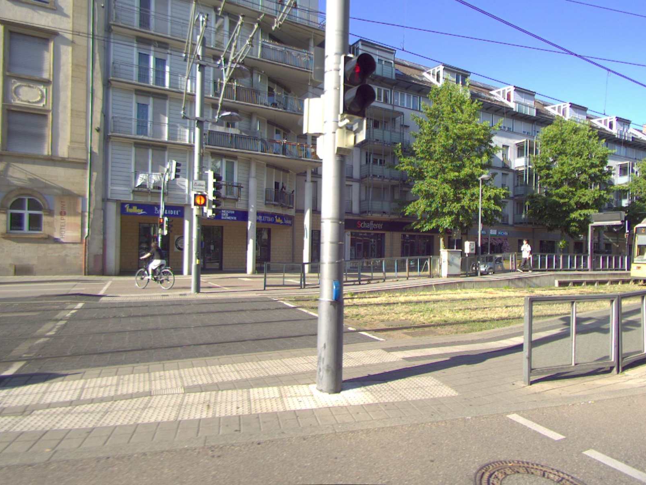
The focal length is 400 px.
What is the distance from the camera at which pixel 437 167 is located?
2923 centimetres

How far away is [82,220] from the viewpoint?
20899mm

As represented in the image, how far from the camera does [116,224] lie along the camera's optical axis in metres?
22.0

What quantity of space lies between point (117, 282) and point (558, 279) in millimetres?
19768

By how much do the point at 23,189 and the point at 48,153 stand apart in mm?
2017

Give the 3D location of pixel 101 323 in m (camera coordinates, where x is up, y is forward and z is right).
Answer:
(-1.51, 7.94, -4.28)

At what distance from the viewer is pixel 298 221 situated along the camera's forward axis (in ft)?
99.2

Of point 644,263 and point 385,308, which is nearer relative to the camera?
point 385,308

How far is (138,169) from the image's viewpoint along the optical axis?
2219 cm

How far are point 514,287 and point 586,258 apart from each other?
31.1 ft

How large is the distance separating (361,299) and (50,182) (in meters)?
17.4

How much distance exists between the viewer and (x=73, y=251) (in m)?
20.7

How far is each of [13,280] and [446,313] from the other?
18721 millimetres

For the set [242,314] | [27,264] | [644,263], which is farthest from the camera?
[27,264]

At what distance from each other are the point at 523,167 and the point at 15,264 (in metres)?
40.7

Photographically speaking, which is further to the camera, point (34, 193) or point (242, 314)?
point (34, 193)

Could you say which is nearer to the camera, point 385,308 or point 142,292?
point 385,308

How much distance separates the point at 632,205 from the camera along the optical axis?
142ft

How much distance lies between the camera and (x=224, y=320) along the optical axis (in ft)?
27.1

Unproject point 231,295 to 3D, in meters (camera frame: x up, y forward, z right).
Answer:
(-1.57, 12.40, -2.80)

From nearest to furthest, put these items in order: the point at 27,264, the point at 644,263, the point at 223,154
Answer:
the point at 644,263
the point at 27,264
the point at 223,154

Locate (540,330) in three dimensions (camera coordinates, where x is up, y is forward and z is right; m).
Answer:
(-1.53, 7.03, 3.96)

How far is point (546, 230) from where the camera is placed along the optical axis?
42.4m
